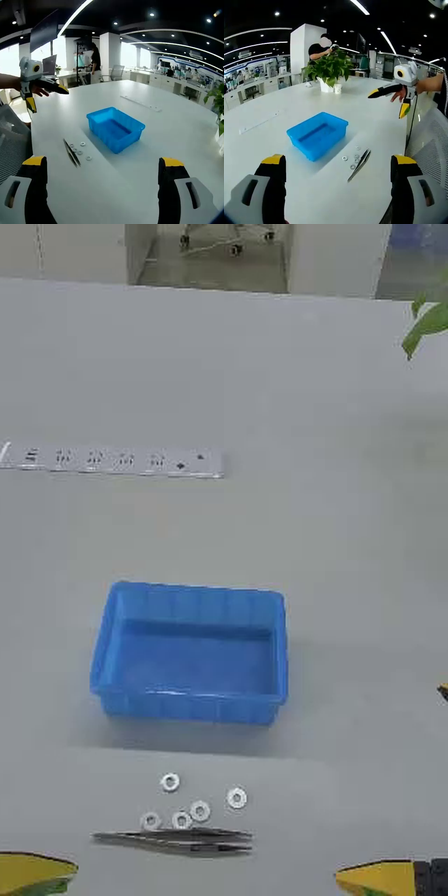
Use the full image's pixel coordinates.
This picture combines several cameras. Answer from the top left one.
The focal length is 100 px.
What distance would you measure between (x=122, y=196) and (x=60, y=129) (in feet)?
1.00

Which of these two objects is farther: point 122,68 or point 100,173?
point 122,68

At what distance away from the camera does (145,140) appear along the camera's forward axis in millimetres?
306

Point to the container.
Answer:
[115, 128]

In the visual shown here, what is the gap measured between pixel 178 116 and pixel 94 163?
1.599 ft

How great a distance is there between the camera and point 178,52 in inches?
156.06

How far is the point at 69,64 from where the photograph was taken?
134.24 inches

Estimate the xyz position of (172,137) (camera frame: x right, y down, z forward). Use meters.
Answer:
(0.227, 0.095, 0.313)

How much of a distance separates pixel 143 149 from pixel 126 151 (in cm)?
5.4

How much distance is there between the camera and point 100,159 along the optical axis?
236 mm

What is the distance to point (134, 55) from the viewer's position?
447.3 cm

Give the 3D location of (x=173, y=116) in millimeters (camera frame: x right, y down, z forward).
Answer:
(325, 24, 454)

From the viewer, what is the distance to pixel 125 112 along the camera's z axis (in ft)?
1.56

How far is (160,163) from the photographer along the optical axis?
94 millimetres

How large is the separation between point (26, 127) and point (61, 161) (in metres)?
0.24

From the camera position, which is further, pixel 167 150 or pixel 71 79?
pixel 71 79

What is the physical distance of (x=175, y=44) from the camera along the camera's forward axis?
125.36 inches

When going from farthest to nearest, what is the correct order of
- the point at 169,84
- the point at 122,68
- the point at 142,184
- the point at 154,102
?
1. the point at 122,68
2. the point at 169,84
3. the point at 154,102
4. the point at 142,184
